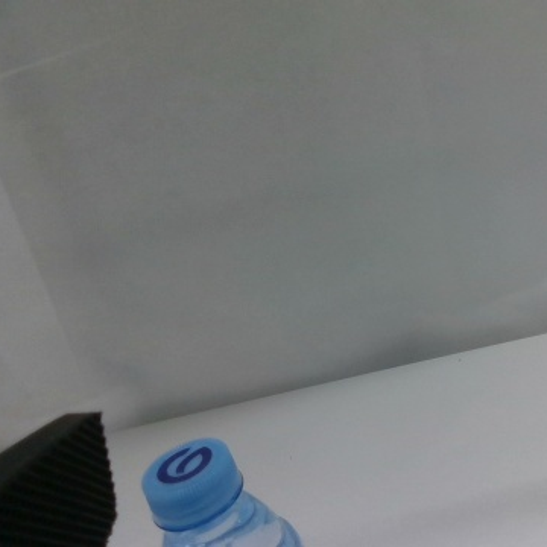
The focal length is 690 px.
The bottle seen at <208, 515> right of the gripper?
no

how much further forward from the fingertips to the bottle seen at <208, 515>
3.2 in

